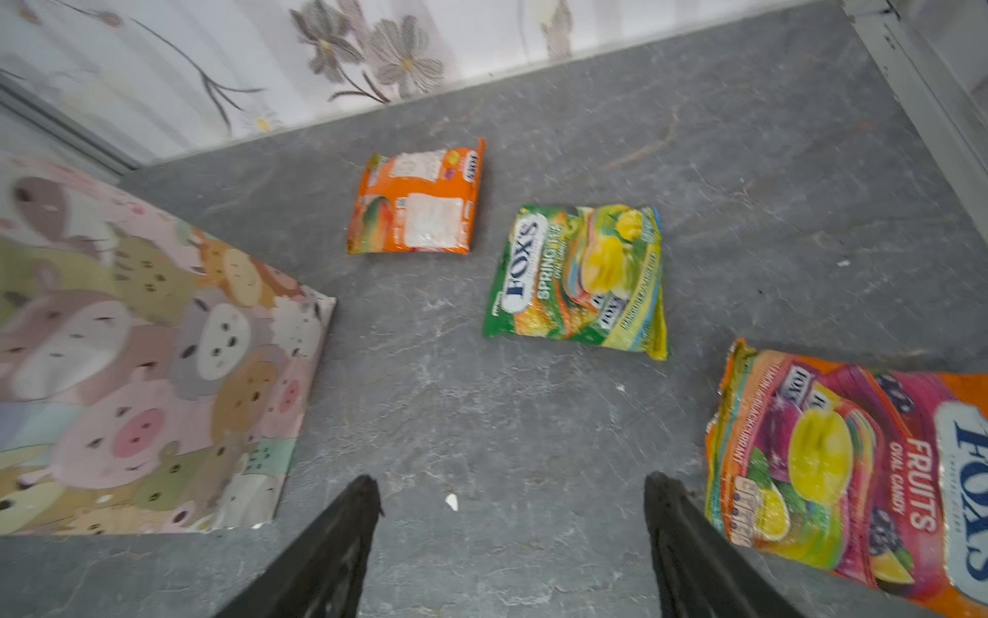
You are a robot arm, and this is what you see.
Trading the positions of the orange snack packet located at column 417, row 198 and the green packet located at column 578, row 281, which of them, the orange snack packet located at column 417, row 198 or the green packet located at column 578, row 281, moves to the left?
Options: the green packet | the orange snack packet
the green packet
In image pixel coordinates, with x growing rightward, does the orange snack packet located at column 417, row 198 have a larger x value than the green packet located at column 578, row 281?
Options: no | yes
no
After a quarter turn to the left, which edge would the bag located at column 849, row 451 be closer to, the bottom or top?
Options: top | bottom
top
